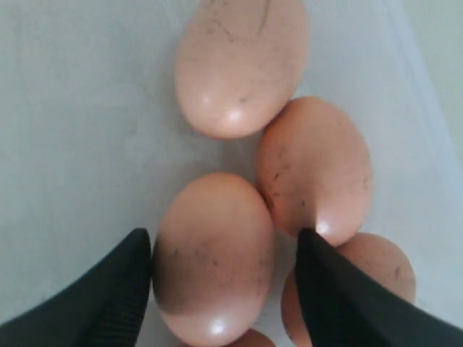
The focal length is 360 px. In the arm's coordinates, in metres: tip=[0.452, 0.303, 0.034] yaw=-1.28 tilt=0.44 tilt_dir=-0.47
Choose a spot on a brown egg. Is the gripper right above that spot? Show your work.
Brown egg: pixel (214, 258)
Going straight down, the gripper lands at: (228, 252)
Error right in the picture ≈ -0.010 m
Error up in the picture ≈ 0.004 m
Picture right, in the arm's axes = (cos(yaw), sin(yaw)) = (cos(-1.28), sin(-1.28)) = (0.287, -0.958)
Picture up, in the arm's axes = (-sin(yaw), cos(yaw)) = (0.958, 0.287)
Move = error right · picture right + error up · picture up = -0.010 · (0.287, -0.958) + 0.004 · (0.958, 0.287) = (0.001, 0.011) m
New position = tip + move = (0.452, 0.303) + (0.001, 0.011) = (0.453, 0.314) m
Distance to move = √(0.001² + 0.011²) = 0.011 m
Lined up (within 0.02 m)? 0.011 < 0.02, so yes
